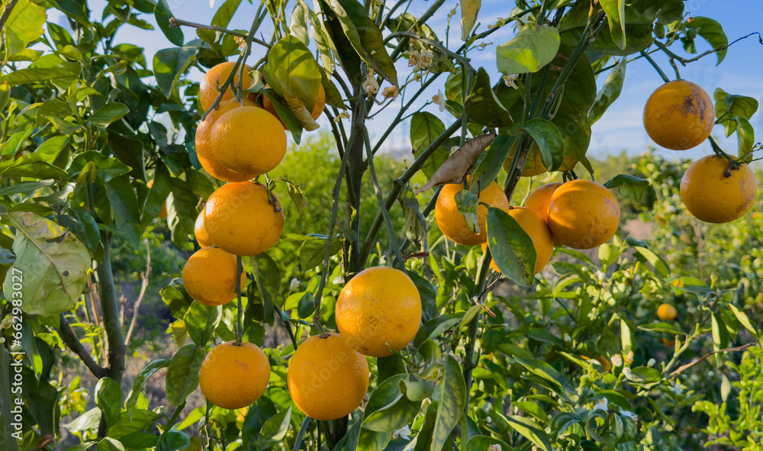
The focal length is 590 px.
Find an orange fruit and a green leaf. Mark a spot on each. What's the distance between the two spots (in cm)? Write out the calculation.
Orange fruit: at (378, 311), depth ~ 47.0 cm
Green leaf: at (511, 247), depth ~ 47.2 cm
Gap in the image plane ~ 11.7 cm
Depth gap = 47.2 - 47.0 = 0.2 cm
Straight-line distance = sqrt(gap in the image plane**2 + depth gap**2) = sqrt(11.7**2 + 0.2**2) = 11.7 cm
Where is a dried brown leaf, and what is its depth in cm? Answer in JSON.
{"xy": [458, 162], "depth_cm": 49.7}
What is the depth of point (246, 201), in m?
0.58
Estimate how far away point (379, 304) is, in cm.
47.1
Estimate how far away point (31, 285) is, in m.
0.49
